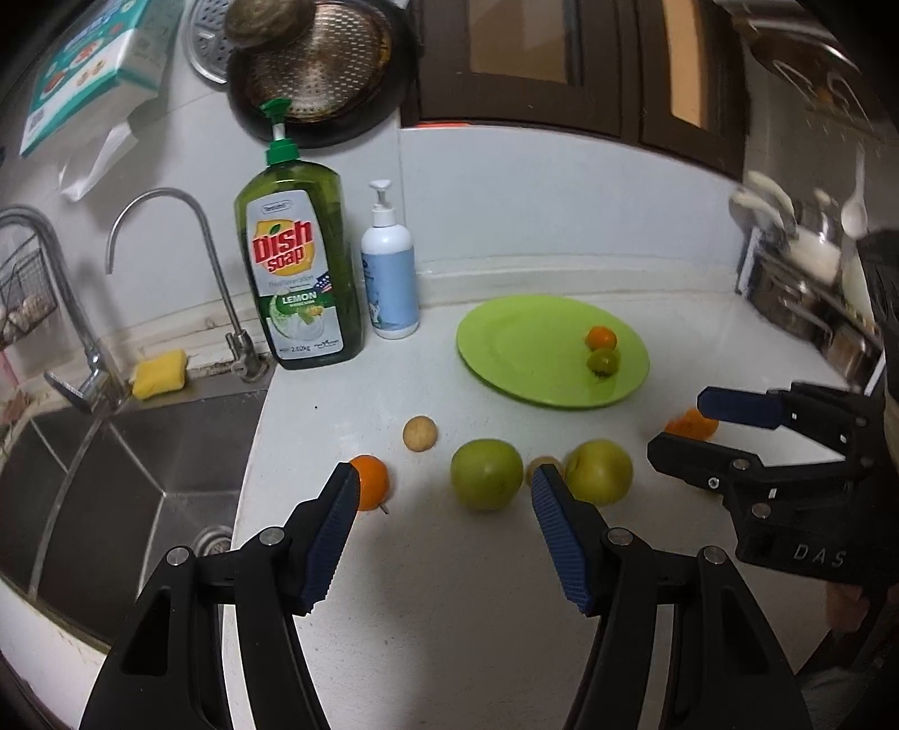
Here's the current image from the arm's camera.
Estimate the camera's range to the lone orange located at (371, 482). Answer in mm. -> 220 mm or so.
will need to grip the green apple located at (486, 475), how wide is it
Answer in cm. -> Roughly 5 cm.
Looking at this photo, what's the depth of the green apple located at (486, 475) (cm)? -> Maybe 21 cm.
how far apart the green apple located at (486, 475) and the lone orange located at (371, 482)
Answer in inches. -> Approximately 3 in.
